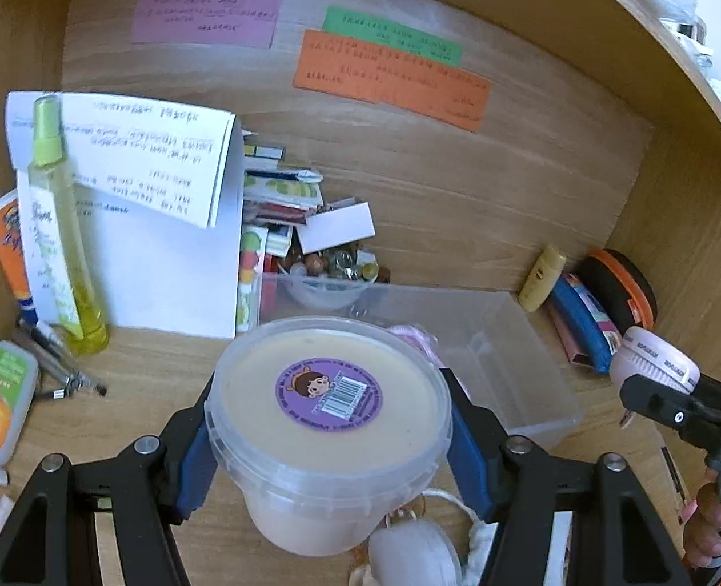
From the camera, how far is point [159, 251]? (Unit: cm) 24.6 cm
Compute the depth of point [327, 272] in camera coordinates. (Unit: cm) 33.5 cm
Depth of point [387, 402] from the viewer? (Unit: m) 0.091 m
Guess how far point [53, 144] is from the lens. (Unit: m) 0.146 m
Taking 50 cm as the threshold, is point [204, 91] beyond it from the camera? no
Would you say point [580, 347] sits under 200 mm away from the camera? no
